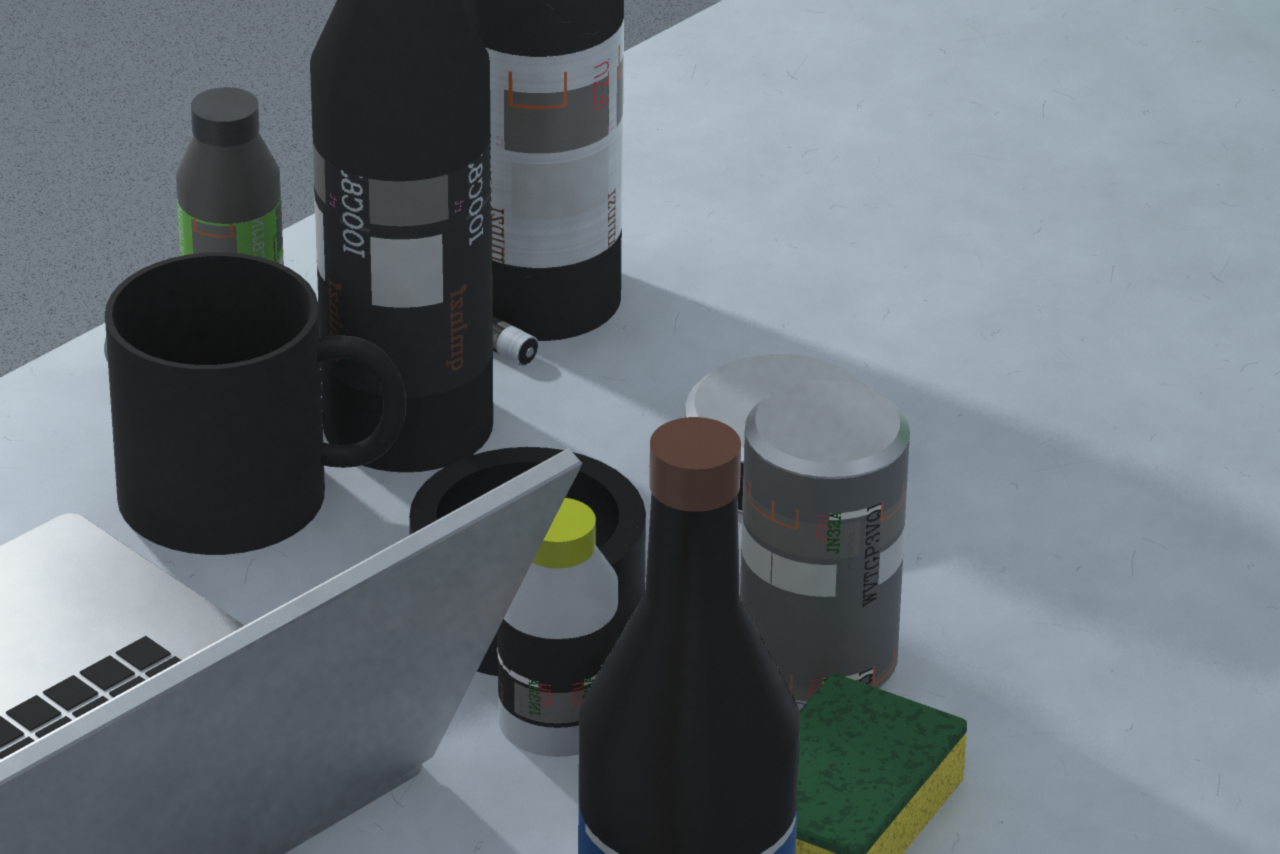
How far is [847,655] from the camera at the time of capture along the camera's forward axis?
185.6 centimetres

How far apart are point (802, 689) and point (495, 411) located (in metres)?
0.25

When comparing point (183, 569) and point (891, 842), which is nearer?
point (891, 842)

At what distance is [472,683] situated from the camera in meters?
1.88

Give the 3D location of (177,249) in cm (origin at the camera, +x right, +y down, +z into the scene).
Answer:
(-34.3, -13.1, 338.8)

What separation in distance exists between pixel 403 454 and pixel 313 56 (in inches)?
7.36

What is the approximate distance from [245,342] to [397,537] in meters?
0.11

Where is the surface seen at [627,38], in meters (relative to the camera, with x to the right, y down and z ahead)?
(-0.010, -0.310, 3.651)

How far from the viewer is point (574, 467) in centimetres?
167.3

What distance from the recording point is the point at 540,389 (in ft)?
6.76

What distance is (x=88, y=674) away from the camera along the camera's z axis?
186.5cm

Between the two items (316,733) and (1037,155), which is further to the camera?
(1037,155)

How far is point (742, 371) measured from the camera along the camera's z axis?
201.2 cm

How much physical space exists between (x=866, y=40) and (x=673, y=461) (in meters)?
0.86

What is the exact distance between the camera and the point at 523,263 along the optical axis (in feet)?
6.79

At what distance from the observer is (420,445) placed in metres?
2.00

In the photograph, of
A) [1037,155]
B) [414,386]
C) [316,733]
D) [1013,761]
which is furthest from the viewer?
[1037,155]
